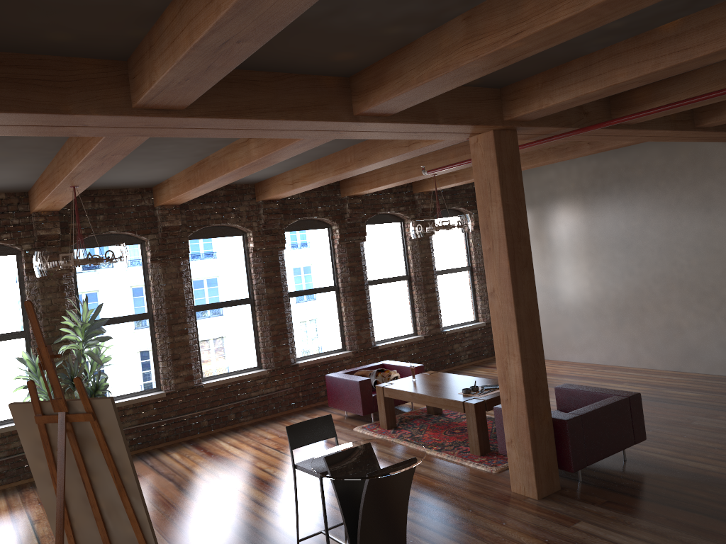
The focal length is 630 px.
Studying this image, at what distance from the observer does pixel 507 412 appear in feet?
17.5

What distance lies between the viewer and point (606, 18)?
2.90 metres

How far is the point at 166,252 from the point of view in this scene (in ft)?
27.4

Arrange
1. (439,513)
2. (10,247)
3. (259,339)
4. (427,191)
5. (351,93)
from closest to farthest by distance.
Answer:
(351,93), (439,513), (10,247), (259,339), (427,191)

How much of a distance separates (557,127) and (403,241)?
5.54m

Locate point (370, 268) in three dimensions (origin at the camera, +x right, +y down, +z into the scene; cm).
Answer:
(12, 43, 1045)

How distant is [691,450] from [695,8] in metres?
4.11

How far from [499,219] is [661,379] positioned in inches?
195

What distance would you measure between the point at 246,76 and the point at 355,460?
2460 mm

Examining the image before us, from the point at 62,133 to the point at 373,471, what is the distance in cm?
268

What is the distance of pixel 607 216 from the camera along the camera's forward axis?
969cm

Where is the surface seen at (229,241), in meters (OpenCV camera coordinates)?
(-1.94, -0.03, 9.12)

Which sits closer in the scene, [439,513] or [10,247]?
[439,513]

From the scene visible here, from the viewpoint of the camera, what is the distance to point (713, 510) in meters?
4.63

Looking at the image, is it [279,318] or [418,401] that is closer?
[418,401]

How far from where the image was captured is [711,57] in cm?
384

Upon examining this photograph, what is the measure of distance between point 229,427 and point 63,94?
20.8 ft

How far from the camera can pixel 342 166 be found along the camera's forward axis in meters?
7.17

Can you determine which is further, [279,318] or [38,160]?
[279,318]

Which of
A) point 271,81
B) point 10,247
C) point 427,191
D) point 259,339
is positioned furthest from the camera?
point 427,191

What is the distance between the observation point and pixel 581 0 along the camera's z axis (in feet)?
9.02

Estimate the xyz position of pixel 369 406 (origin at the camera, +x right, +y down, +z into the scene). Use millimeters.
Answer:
(77, 2087, 7989)

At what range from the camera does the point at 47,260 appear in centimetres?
548
